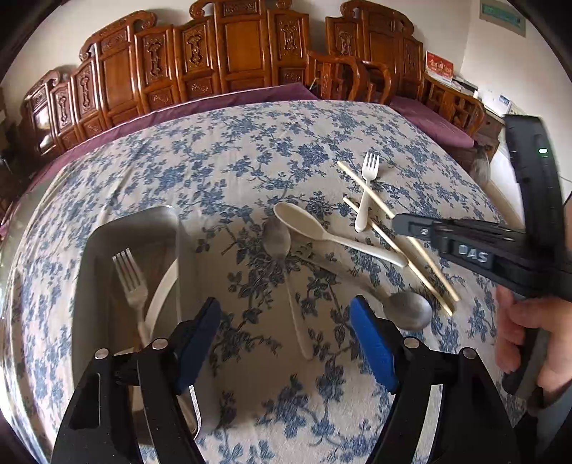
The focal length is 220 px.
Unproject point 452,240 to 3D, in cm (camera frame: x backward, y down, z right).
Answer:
(-11.4, -0.1, 10.9)

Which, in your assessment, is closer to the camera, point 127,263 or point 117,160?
point 127,263

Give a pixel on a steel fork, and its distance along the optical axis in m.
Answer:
(131, 282), 0.175 m

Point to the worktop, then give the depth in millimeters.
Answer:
(232, 150), 346 millimeters

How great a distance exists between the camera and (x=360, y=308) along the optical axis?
10.4cm

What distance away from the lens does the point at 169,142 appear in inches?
15.00

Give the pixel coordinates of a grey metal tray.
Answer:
(172, 228)

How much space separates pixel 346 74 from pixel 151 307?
924 mm

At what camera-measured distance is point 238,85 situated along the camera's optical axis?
36.03 inches

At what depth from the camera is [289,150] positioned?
0.34 m

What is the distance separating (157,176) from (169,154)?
68 mm

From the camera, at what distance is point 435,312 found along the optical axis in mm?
186

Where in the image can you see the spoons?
[307,225]

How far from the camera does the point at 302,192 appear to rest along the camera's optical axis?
0.926 feet

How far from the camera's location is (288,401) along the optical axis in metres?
0.14

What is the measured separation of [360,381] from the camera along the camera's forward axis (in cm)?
15.3

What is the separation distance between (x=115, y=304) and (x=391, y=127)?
0.63 meters

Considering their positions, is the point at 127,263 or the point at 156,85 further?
the point at 156,85

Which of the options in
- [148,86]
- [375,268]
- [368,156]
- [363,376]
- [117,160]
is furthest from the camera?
[148,86]

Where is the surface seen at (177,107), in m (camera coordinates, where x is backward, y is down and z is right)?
(-0.817, -0.650, -0.520)

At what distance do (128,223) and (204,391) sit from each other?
18.1 centimetres
